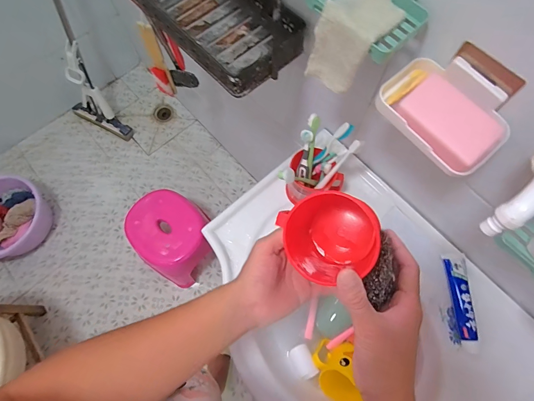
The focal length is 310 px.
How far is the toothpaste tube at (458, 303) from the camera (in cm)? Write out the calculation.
Opposite edges: (452, 255), (472, 353)
True size ≈ 17.9 cm
Size in pixels = √((472 - 452)² + (353 - 255)²) = 100 px
Distance from the camera = focal length · true size / size in pixels = 310 · 17.9 / 100 = 55.5 cm
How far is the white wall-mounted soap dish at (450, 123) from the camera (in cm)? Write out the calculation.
Opposite edges: (404, 67), (495, 152)
True size ≈ 14.1 cm
Size in pixels = √((495 - 404)² + (152 - 67)²) = 125 px
Distance from the camera = focal length · true size / size in pixels = 310 · 14.1 / 125 = 35.0 cm
